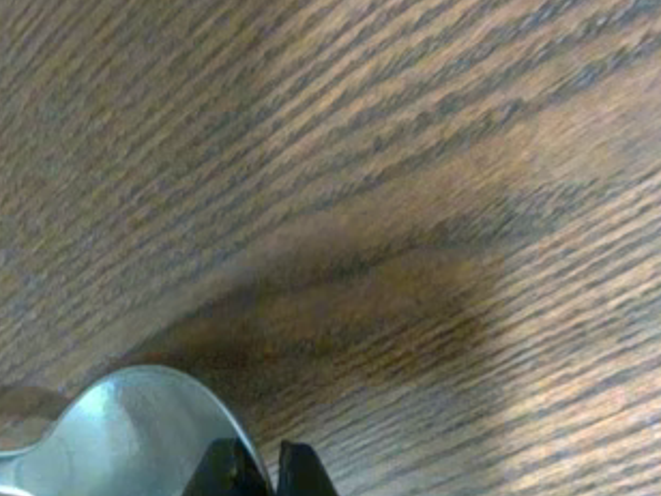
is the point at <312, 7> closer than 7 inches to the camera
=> yes
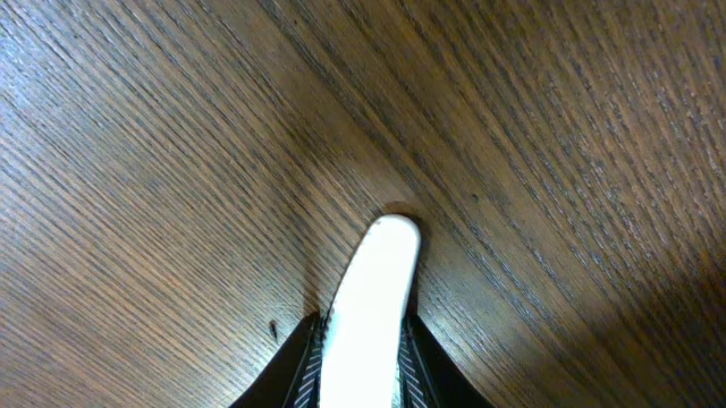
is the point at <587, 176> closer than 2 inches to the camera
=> no
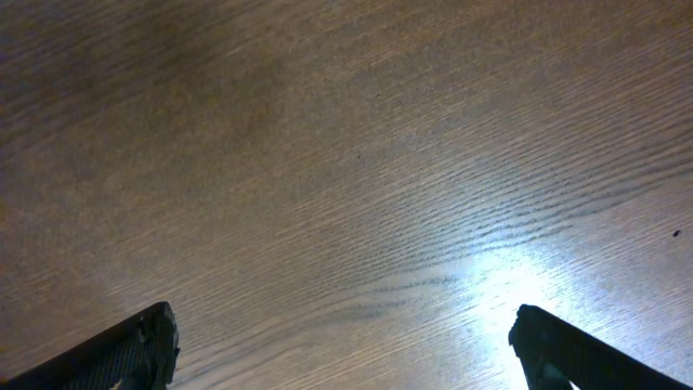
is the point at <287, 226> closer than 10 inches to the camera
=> yes
